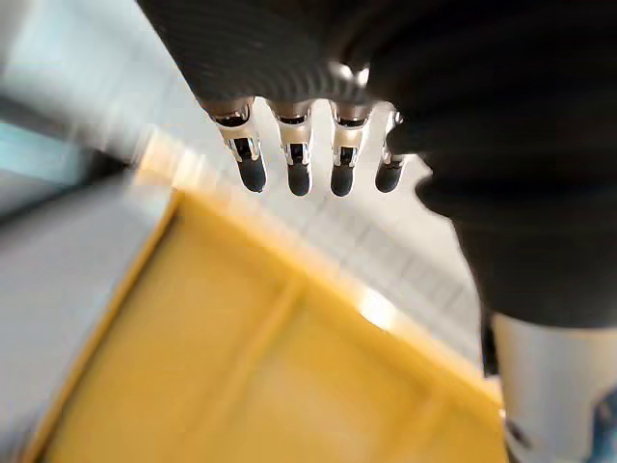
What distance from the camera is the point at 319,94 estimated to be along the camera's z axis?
0.243 ft

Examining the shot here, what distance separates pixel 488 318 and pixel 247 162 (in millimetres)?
122

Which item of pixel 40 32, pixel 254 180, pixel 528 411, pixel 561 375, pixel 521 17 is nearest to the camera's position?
pixel 521 17

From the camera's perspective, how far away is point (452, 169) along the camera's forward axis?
0.061 metres

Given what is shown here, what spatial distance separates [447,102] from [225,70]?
0.164 feet

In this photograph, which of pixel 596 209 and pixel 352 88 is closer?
pixel 596 209

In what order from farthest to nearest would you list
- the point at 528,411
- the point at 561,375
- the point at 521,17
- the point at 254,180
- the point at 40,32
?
the point at 40,32
the point at 254,180
the point at 528,411
the point at 561,375
the point at 521,17

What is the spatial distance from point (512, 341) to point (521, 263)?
0.85 inches

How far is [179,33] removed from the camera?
6.0 cm

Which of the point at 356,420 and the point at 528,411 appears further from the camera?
the point at 356,420

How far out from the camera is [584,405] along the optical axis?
0.266ft

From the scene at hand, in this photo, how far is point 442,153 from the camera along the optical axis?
6.0 cm

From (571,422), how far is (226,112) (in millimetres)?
140

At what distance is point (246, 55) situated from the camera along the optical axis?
0.205ft

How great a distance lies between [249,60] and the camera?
0.064 m

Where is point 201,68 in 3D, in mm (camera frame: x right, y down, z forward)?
(-27, -40, 69)

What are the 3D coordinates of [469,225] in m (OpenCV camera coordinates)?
(0.033, -0.003, 0.063)

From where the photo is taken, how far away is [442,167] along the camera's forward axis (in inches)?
2.48

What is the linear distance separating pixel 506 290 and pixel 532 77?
0.137 feet

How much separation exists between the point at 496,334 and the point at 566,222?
3.8cm

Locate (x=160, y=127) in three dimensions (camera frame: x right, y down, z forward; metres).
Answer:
(-0.307, -0.218, 0.570)

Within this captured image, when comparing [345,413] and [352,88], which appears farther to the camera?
[345,413]

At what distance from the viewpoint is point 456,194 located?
0.205ft
